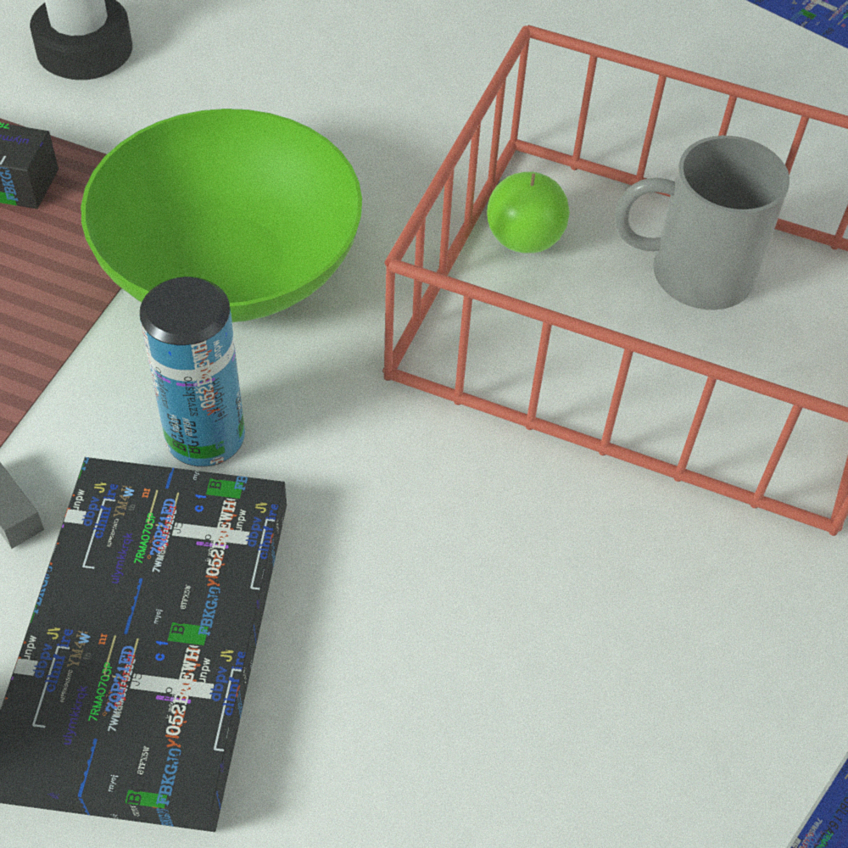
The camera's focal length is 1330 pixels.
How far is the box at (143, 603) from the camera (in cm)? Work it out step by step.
Real size ≈ 21.7 cm
Endpoints: (98, 815), (173, 468)
Apparent size = √((173 - 98)² + (815 - 468)²) = 355 px
Depth = focal length · real size / apparent size = 1330 · 21.7 / 355 = 81.3 cm
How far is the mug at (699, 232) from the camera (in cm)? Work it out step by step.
Real size ≈ 11.9 cm
Endpoints: (654, 270), (783, 164)
Apparent size = √((783 - 654)² + (270 - 164)²) = 167 px
Depth = focal length · real size / apparent size = 1330 · 11.9 / 167 = 94.8 cm
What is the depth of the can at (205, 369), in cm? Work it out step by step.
Real size ≈ 5.2 cm
Endpoints: (151, 377), (236, 365)
Apparent size = √((236 - 151)² + (377 - 365)²) = 86 px
Depth = focal length · real size / apparent size = 1330 · 5.2 / 86 = 80.4 cm
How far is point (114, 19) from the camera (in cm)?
109.1
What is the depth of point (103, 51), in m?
1.079
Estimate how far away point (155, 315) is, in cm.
77.7
